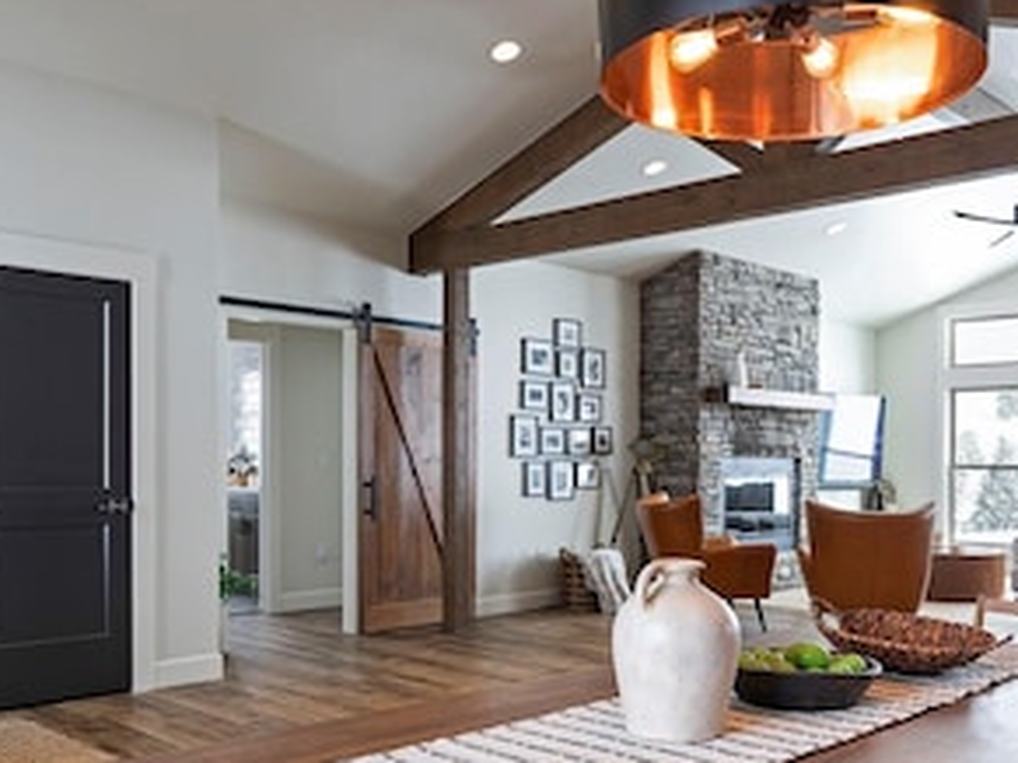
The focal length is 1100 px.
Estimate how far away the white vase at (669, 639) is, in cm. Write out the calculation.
Edges: (676, 557), (676, 745)
Physical size ≈ 29.9 cm
Size in the image = 745 − 557 = 188 px
Depth = focal length × physical size ÷ size in the image = 1100 × 29.9 ÷ 188 = 174.9 cm
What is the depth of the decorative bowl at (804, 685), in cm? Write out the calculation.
Edges: (733, 686), (866, 694)
Physical size ≈ 24.0 cm
Size in the image = √((866 − 733)² + (694 − 686)²) = 133 px
Depth = focal length × physical size ÷ size in the image = 1100 × 24.0 ÷ 133 = 198.5 cm
